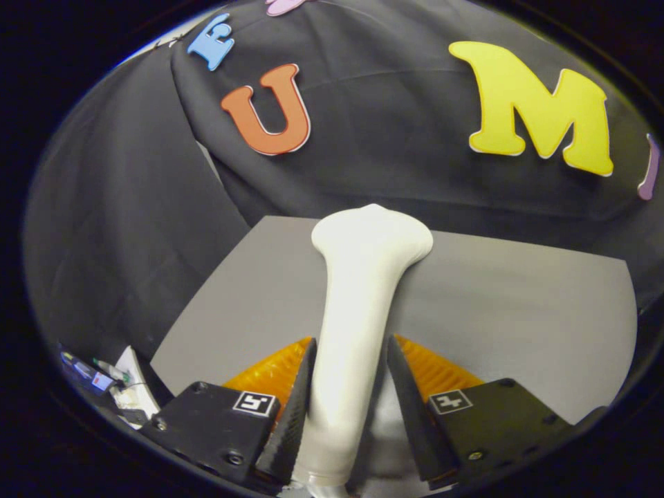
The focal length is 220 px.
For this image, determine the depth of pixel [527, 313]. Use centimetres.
Approximately 12.3 cm.

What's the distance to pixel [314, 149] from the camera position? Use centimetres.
Maybe 50.9 cm.

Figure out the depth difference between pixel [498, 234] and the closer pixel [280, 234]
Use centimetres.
by 15.8 cm

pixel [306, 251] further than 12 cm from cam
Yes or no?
Yes.

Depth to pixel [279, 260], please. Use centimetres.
25.8 cm.

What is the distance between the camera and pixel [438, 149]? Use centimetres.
The camera is 37.8 cm from pixel [438, 149].

